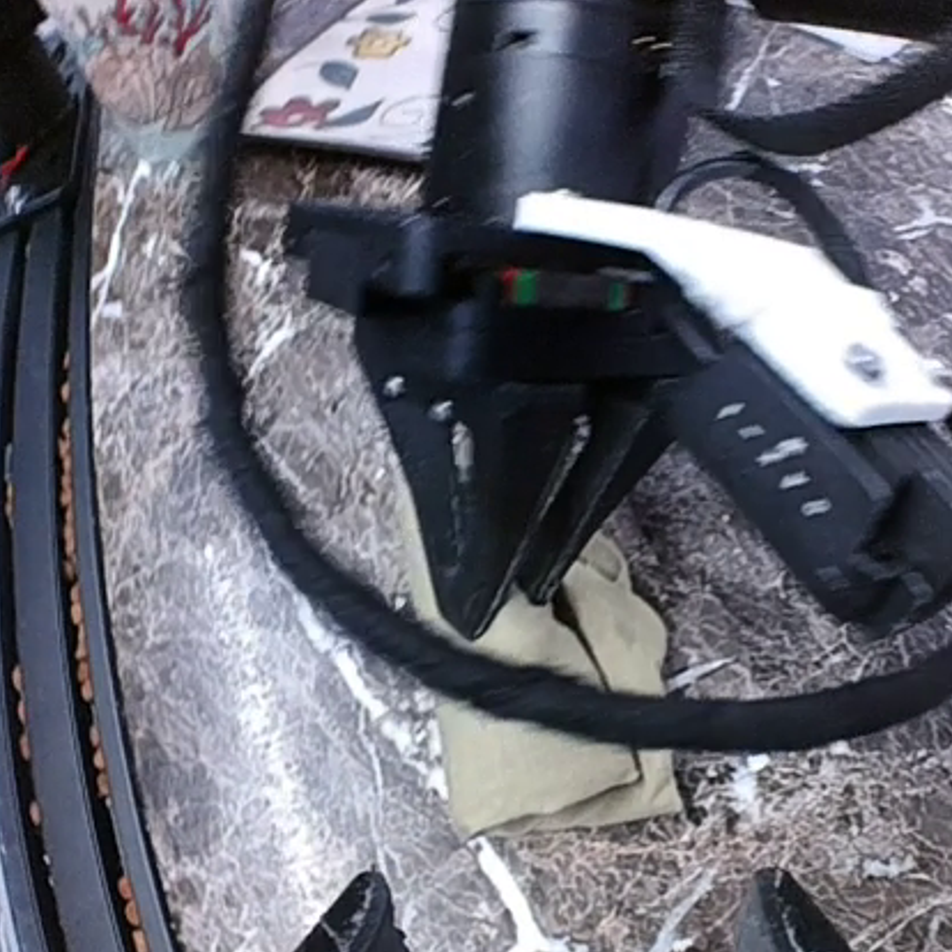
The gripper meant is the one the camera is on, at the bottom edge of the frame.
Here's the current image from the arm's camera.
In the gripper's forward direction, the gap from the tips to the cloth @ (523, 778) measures 8 centimetres.
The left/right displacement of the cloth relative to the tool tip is 1 centimetre left.
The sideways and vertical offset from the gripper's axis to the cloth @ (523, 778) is 1 centimetre to the left and 4 centimetres down.
